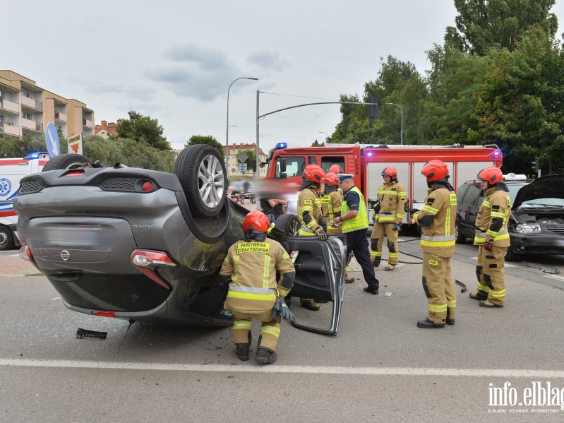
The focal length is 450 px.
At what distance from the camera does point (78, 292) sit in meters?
3.67

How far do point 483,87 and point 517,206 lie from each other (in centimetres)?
2268

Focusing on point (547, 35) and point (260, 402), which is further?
point (547, 35)

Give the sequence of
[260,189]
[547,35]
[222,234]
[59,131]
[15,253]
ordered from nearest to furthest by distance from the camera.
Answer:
[222,234], [260,189], [15,253], [547,35], [59,131]

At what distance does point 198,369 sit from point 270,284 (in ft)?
3.06

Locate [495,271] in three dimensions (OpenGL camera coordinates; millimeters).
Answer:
(2728, -768, -5779)

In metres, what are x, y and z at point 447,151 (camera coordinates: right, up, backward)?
(5.07, 1.84, -13.87)

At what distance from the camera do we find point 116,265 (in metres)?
3.35

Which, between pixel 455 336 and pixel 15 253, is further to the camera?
pixel 15 253

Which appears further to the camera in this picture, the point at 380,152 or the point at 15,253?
the point at 380,152

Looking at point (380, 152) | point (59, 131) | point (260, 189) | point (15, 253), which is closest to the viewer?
point (260, 189)

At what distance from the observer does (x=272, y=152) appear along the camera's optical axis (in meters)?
13.7

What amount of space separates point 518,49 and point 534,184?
3065cm

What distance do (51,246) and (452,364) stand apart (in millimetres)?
3443

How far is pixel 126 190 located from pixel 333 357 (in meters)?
2.32

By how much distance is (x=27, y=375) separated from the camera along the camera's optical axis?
3.73 metres

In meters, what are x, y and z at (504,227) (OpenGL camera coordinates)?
(2.90, -0.20, -5.88)

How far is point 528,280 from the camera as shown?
729cm

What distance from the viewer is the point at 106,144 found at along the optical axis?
34.4 meters

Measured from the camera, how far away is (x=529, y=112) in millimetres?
24677

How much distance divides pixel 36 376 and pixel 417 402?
302 cm

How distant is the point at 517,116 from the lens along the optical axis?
1007 inches

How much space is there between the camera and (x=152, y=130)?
56107mm
